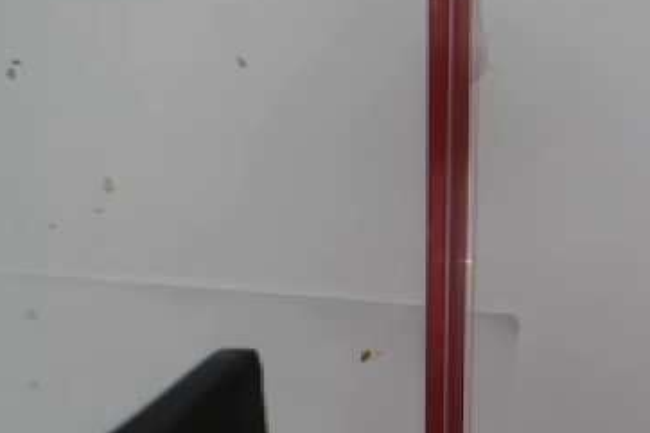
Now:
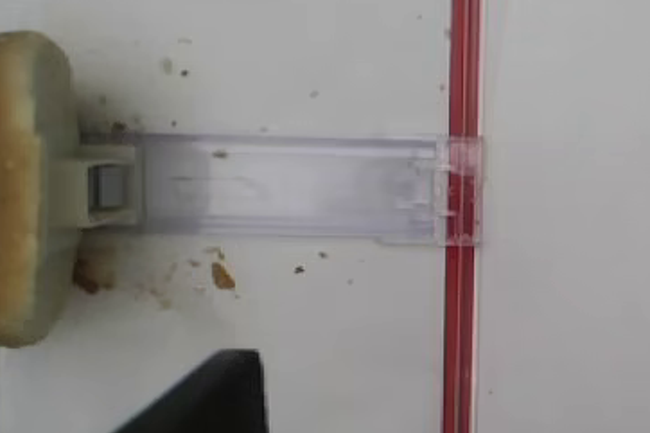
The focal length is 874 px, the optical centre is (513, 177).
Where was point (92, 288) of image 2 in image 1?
out of view
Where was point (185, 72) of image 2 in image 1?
out of view
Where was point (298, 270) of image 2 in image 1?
out of view
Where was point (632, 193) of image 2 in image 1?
out of view
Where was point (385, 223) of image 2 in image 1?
out of view
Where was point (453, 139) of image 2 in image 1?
out of view
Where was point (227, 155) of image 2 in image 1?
out of view
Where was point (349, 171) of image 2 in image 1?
out of view
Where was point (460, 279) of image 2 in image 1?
out of view
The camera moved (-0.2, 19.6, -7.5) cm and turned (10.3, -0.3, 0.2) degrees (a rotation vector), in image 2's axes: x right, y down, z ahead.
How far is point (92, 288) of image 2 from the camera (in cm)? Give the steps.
Same point in image 1: out of view, so can't triangulate
Depth by eye ≈ 30.0 cm
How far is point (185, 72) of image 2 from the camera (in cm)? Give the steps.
Same point in image 1: out of view, so can't triangulate
Depth by eye ≈ 29.7 cm
